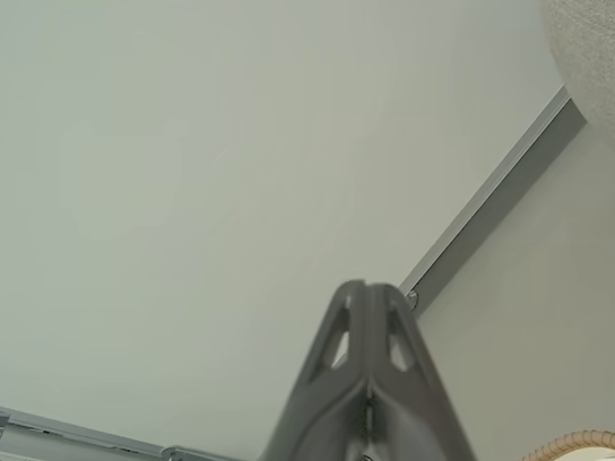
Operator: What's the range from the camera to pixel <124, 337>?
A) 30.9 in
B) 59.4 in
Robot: A)
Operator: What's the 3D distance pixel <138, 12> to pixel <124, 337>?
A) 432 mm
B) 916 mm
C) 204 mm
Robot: A)
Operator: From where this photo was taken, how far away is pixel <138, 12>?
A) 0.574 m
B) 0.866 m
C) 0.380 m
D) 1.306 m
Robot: A)
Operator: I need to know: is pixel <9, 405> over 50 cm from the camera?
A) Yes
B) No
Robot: A)
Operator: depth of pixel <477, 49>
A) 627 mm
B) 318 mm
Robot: A)
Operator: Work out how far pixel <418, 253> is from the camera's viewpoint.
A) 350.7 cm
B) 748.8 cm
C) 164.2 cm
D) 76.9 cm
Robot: D)
